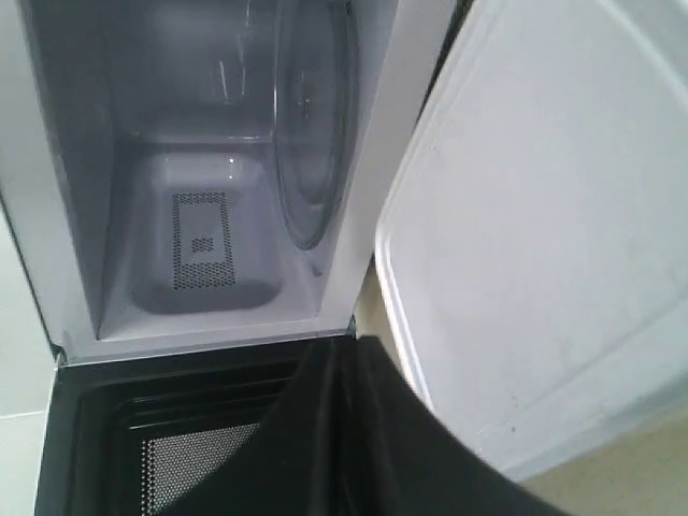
From where this photo was taken, how far away is pixel x=572, y=56 in meters? -> About 0.142 m.
Give me the depth of pixel x=291, y=369. Give it in meters. -> About 0.433 m.
Estimate the real-world distance between pixel x=636, y=282 and pixel x=116, y=327. Give it in meters. -> About 0.392 m.
What margin of depth does pixel x=116, y=327 have over pixel x=636, y=282 in meters? -> About 0.298 m.
